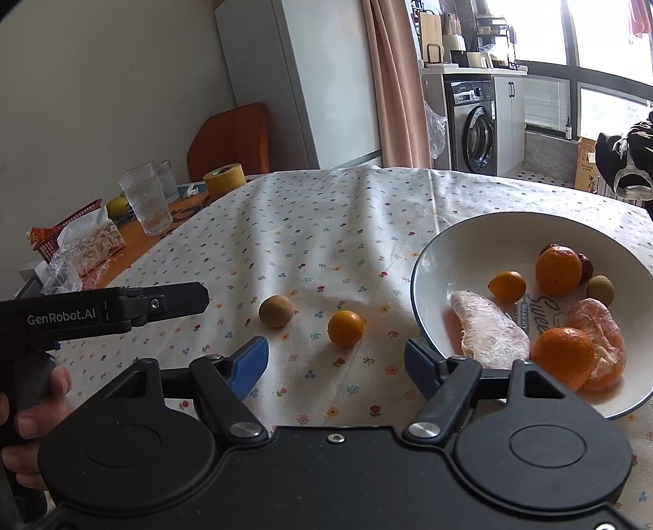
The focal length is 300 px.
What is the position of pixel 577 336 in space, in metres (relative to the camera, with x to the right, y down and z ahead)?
(0.129, 0.036, 0.122)

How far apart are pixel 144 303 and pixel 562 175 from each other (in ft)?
9.22

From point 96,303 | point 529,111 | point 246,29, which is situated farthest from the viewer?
point 529,111

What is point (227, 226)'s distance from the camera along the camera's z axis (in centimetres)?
42.3

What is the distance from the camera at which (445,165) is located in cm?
149.7

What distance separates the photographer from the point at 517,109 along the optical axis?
1.86 metres

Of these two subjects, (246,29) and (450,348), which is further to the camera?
(246,29)

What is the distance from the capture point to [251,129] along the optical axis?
1.04 meters

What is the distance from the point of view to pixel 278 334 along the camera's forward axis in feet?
0.76

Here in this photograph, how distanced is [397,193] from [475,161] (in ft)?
5.10

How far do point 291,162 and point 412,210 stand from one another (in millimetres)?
854

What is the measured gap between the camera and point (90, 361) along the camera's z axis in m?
0.24

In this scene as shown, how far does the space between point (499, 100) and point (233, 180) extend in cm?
198.8

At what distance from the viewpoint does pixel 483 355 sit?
136mm

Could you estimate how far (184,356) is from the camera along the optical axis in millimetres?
226

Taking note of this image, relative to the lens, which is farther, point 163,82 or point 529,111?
point 529,111

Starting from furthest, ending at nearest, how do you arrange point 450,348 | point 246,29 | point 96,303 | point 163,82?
1. point 163,82
2. point 246,29
3. point 450,348
4. point 96,303

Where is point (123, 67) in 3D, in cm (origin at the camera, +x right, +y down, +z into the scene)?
(-89.0, -84.1, 81.6)

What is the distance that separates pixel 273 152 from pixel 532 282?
3.762ft

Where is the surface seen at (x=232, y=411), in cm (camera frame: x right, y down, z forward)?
(-2.4, 3.3, 6.2)

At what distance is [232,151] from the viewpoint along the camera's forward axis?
1104mm

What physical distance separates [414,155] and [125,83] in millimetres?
1299

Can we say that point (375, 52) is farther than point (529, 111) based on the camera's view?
No
